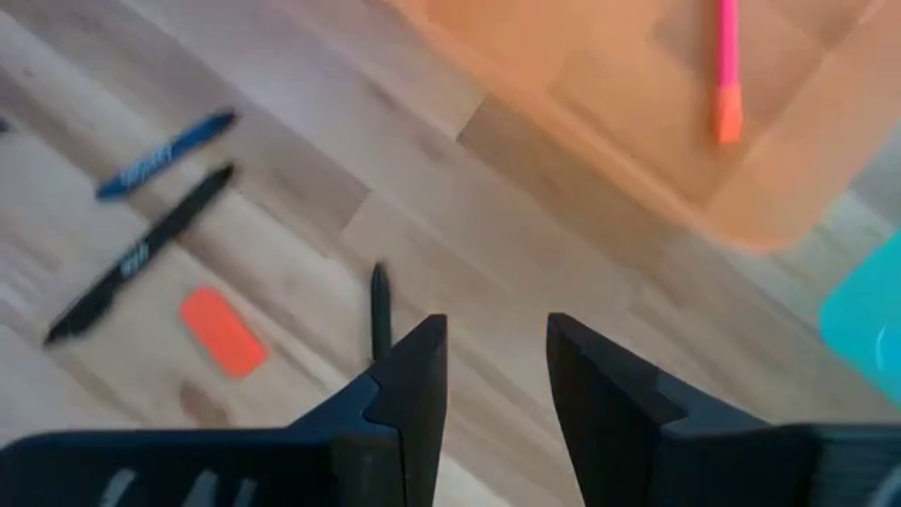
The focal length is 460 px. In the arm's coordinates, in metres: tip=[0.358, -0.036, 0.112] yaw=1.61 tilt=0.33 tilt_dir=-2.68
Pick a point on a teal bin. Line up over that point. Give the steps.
Teal bin: pixel (862, 309)
Spot straight below the gripper: (514, 277)
Error right in the image ~ 0.149 m
Error up in the image ~ -0.010 m
Image right, in the arm's axes = (cos(yaw), sin(yaw)) = (cos(1.61), sin(1.61)) = (-0.039, 0.999)
Image up, in the arm's axes = (-sin(yaw), cos(yaw)) = (-0.999, -0.039)
Move = error right * image right + error up * image up = 0.149 * (-0.039, 0.999) + (-0.010) * (-0.999, -0.039) = (0.004, 0.149) m
New position = tip + move = (0.358, -0.036) + (0.004, 0.149) = (0.362, 0.113) m
Distance to move = sqrt(0.004**2 + 0.149**2) = 0.149 m
Lined up to begin with (within 0.02 m)? 0.149 >= 0.02, so no
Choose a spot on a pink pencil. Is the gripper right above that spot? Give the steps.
Pink pencil: pixel (729, 117)
Spot straight below the gripper: (514, 277)
Error right in the image ~ 0.098 m
Error up in the image ~ 0.075 m
Image right, in the arm's axes = (cos(yaw), sin(yaw)) = (cos(1.61), sin(1.61)) = (-0.039, 0.999)
Image up, in the arm's axes = (-sin(yaw), cos(yaw)) = (-0.999, -0.039)
Move = error right * image right + error up * image up = 0.098 * (-0.039, 0.999) + 0.075 * (-0.999, -0.039) = (-0.079, 0.095) m
New position = tip + move = (0.358, -0.036) + (-0.079, 0.095) = (0.279, 0.059) m
Distance to move = sqrt((-0.079)**2 + 0.095**2) = 0.124 m
Lined up (within 0.02 m)? 0.124 >= 0.02, so no
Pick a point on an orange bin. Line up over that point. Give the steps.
Orange bin: pixel (599, 64)
Spot straight below the gripper: (514, 277)
Error right in the image ~ 0.040 m
Error up in the image ~ 0.104 m
Image right, in the arm's axes = (cos(yaw), sin(yaw)) = (cos(1.61), sin(1.61)) = (-0.039, 0.999)
Image up, in the arm's axes = (-sin(yaw), cos(yaw)) = (-0.999, -0.039)
Move = error right * image right + error up * image up = 0.040 * (-0.039, 0.999) + 0.104 * (-0.999, -0.039) = (-0.105, 0.036) m
New position = tip + move = (0.358, -0.036) + (-0.105, 0.036) = (0.253, 0.000) m
Distance to move = sqrt((-0.105)**2 + 0.036**2) = 0.111 m
Lined up to begin with (within 0.02 m)? 0.111 >= 0.02, so no
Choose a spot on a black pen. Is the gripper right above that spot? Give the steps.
Black pen: pixel (92, 304)
Spot straight below the gripper: (514, 277)
Error right in the image ~ -0.231 m
Error up in the image ~ -0.017 m
Image right, in the arm's axes = (cos(yaw), sin(yaw)) = (cos(1.61), sin(1.61)) = (-0.039, 0.999)
Image up, in the arm's axes = (-sin(yaw), cos(yaw)) = (-0.999, -0.039)
Move = error right * image right + error up * image up = -0.231 * (-0.039, 0.999) + (-0.017) * (-0.999, -0.039) = (0.026, -0.230) m
New position = tip + move = (0.358, -0.036) + (0.026, -0.230) = (0.384, -0.266) m
Distance to move = sqrt(0.026**2 + (-0.230)**2) = 0.231 m
Lined up (within 0.02 m)? 0.231 >= 0.02, so no
